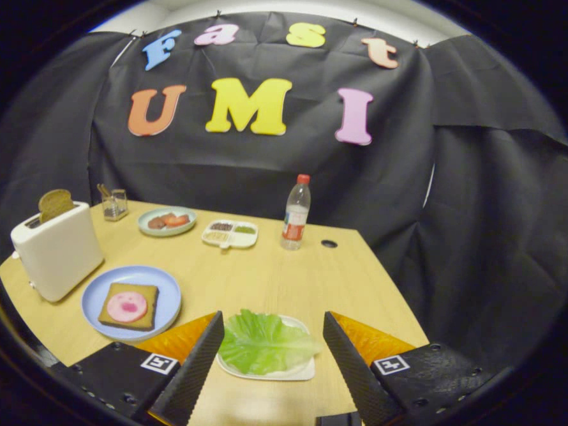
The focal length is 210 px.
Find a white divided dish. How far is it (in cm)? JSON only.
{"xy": [221, 237], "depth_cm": 58.3}
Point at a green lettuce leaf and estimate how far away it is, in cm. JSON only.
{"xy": [267, 346], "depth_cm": 23.6}
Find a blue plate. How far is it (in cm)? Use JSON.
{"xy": [131, 274], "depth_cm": 33.0}
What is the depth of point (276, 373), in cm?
19.7
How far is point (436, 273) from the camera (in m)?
0.68
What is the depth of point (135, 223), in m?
0.59
